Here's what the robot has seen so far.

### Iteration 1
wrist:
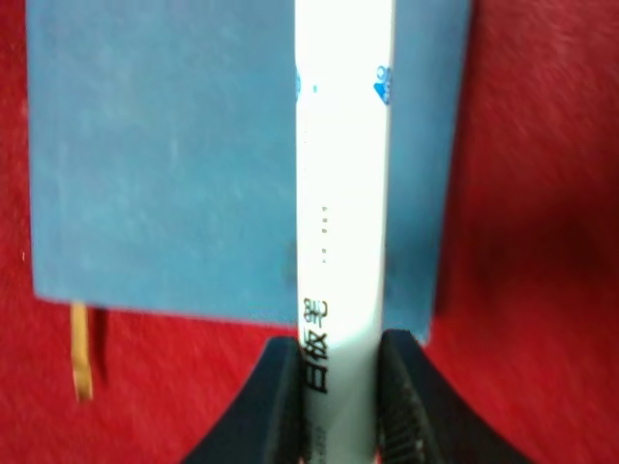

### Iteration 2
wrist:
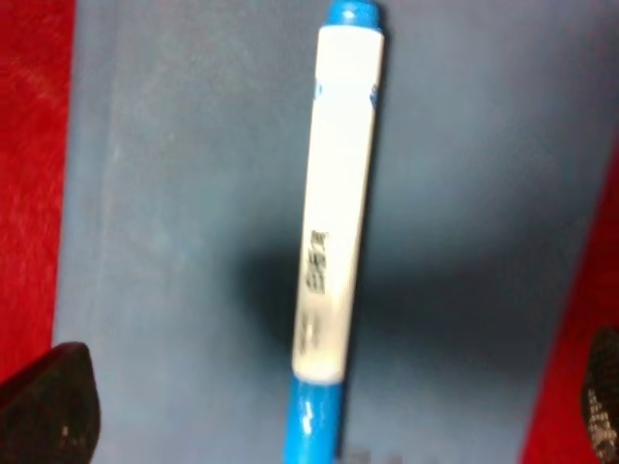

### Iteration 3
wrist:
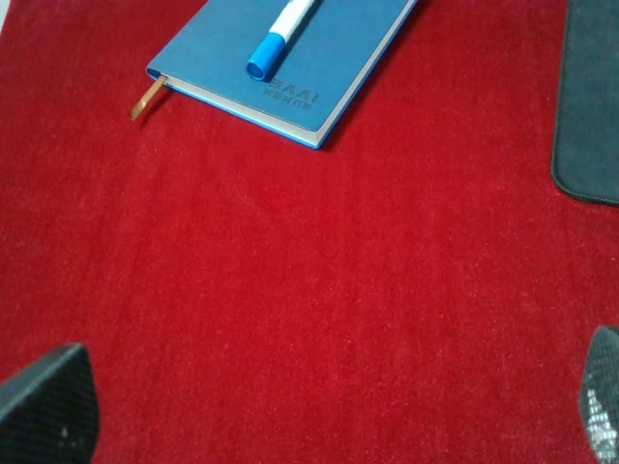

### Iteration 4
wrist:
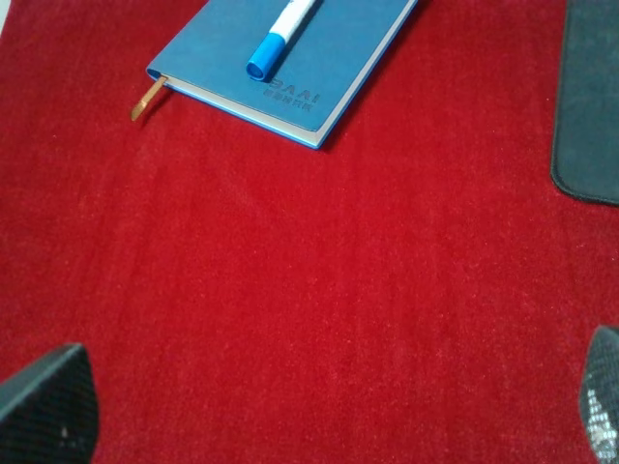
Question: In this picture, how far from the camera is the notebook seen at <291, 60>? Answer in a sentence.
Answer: The notebook seen at <291, 60> has a depth from the camera of 475 mm.

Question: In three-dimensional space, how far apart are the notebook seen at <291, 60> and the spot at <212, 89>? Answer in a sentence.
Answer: The direct distance between the notebook seen at <291, 60> and the spot at <212, 89> works out to 68 mm.

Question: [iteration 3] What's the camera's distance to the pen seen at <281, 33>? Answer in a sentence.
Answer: The distance between the camera and the pen seen at <281, 33> comes out to 467 mm.

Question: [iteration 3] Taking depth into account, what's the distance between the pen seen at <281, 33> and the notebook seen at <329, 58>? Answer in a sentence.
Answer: The pen seen at <281, 33> and the notebook seen at <329, 58> are 42 mm apart.

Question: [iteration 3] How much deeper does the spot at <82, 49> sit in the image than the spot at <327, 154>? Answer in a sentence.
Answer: Along the optical axis, the spot at <82, 49> is offset behind the spot at <327, 154> by 75 mm.

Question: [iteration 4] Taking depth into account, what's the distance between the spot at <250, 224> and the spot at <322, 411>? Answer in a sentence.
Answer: The spot at <322, 411> lies at a distance from the spot at <250, 224> of about 147 mm.

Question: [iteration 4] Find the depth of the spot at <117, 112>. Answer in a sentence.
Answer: As far as I can tell, the spot at <117, 112> is 491 mm from the camera.

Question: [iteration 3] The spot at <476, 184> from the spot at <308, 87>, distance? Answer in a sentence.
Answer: Taking depth into account, the spot at <476, 184> and the spot at <308, 87> are 149 mm apart.

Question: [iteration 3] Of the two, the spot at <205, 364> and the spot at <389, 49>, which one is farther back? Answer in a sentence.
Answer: Looking at the spot at <205, 364> and the spot at <389, 49>, the one further back is the spot at <389, 49>.

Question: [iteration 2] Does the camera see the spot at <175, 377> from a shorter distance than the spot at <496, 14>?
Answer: no

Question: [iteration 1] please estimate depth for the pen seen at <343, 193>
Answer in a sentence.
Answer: The estimated depth of the pen seen at <343, 193> from the camera is 98 mm.

